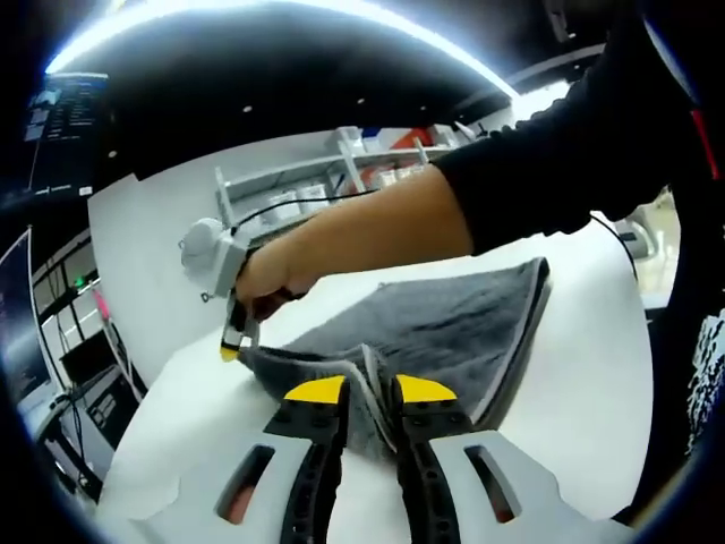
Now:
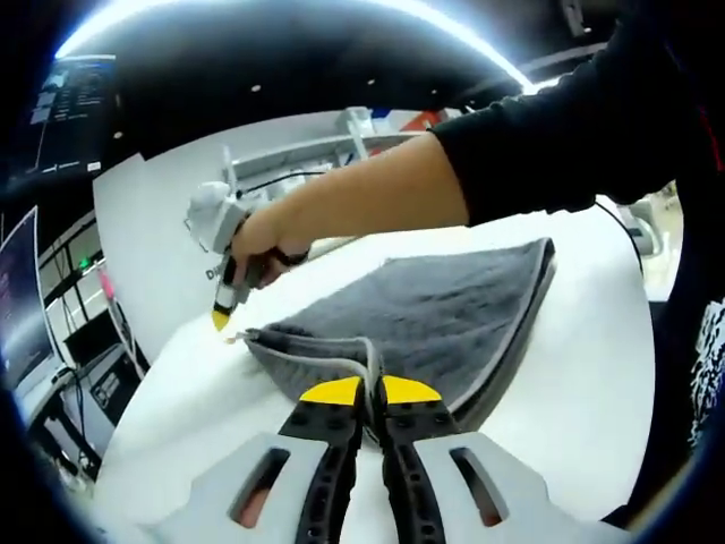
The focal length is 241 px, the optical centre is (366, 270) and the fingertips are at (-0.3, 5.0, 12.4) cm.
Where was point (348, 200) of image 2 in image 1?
[353, 236]
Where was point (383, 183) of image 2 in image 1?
[388, 217]
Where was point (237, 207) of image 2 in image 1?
[236, 248]
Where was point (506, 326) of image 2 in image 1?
[501, 358]
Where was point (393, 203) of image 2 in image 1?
[399, 237]
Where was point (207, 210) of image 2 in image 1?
[203, 254]
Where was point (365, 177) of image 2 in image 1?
[370, 212]
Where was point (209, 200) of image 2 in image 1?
[203, 242]
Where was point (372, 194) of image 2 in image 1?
[377, 229]
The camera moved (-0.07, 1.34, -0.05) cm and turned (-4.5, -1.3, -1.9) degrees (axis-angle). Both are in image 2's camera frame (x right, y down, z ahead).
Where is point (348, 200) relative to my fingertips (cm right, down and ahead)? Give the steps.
In image 1: (353, 236)
Lens distortion: too large to triangulate
Depth ≈ 20.4 cm
Right of the camera ≈ -1.6 cm
Down from the camera ≈ -6.2 cm
Offset = (right, down, depth) - fingertips = (-1.6, -6.2, 20.4) - (-0.3, 5.0, 12.4) = (-1.3, -11.2, 8.0) cm
If I closed now, would that point be between the fingertips? no
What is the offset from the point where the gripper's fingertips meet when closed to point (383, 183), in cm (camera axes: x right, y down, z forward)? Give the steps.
In image 1: (388, 217)
Lens distortion: too large to triangulate
Depth ≈ 19.0 cm
Right of the camera ≈ 1.4 cm
Down from the camera ≈ -7.3 cm
Offset = (right, down, depth) - fingertips = (1.4, -7.3, 19.0) - (-0.3, 5.0, 12.4) = (1.7, -12.3, 6.6) cm
If I closed now, would that point be between the fingertips? no
